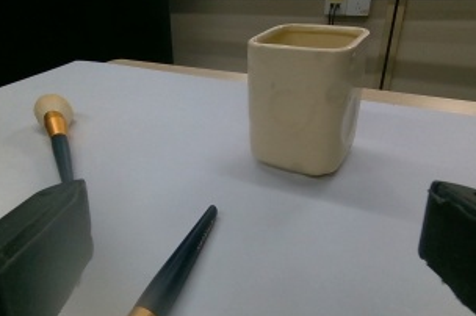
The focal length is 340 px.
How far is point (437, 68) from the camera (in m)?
1.301
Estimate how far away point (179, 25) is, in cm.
172.9
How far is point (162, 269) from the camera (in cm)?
20.4
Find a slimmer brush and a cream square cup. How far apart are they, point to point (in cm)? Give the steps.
Slimmer brush: pixel (162, 287), depth ~ 19.1 cm
Cream square cup: pixel (302, 99), depth ~ 25.4 cm
Offset across the image ~ 15.1 cm
Depth offset = 25.4 - 19.1 = 6.3 cm
Distance = sqrt(offset across the image**2 + depth offset**2) = sqrt(15.1**2 + 6.3**2) = 16.4 cm
